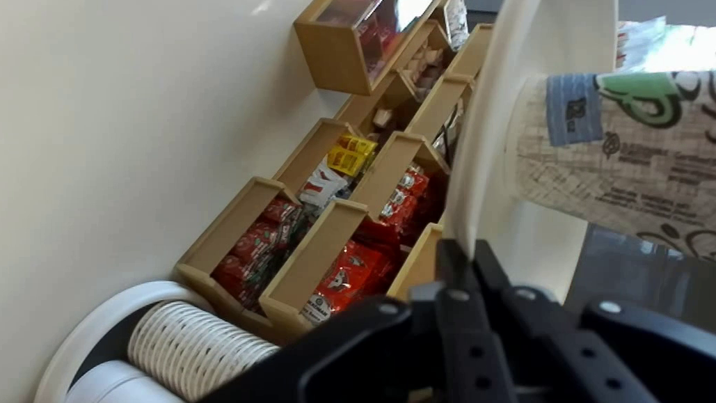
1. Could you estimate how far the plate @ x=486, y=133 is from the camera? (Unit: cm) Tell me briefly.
The camera is separated from the plate @ x=486, y=133 by 15.6cm.
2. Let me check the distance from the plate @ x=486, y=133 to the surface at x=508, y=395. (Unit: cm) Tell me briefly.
The segment joining the plate @ x=486, y=133 and the surface at x=508, y=395 has a length of 9.1cm.
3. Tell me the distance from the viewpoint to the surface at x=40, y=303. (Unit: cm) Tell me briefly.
The camera sees the surface at x=40, y=303 at a depth of 48.1cm.
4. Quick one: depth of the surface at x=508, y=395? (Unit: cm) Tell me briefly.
Seen from the camera, the surface at x=508, y=395 lies at a depth of 8.3cm.
